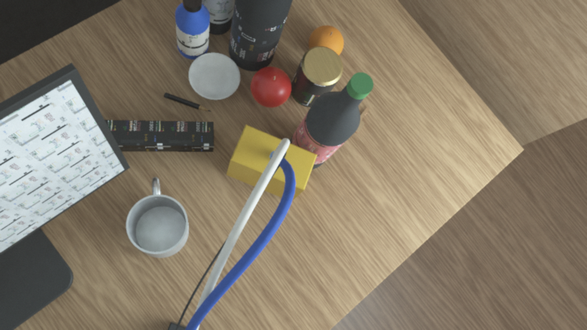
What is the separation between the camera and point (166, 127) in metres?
0.791

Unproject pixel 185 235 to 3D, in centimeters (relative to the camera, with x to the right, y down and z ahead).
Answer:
(-16.3, 10.7, 71.0)

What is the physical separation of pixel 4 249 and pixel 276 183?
15.56 inches

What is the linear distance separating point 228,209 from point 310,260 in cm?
16.9

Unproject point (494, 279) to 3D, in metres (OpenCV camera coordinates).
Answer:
(0.814, 0.464, 1.892)

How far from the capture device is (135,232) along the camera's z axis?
77.3 cm

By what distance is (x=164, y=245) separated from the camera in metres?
0.777

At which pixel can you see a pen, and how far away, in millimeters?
(185, 101), 840 millimeters

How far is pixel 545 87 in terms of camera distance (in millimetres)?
922

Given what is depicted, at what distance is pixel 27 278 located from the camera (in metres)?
0.719

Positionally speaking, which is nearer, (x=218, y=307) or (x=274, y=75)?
(x=218, y=307)

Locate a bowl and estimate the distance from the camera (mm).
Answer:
[214,76], 869 mm

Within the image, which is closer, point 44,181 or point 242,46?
point 44,181

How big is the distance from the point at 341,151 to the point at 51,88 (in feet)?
1.902

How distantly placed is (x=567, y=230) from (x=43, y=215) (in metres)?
2.066

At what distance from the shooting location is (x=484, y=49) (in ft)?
3.233

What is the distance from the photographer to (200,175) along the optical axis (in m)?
0.821

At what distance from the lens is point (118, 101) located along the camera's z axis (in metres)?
0.825

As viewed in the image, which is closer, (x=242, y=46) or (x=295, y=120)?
(x=242, y=46)

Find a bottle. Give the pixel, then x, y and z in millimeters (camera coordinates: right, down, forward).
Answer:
(333, 119), at (56, -64, 659)

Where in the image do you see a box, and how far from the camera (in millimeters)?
[162, 135], 786 millimeters
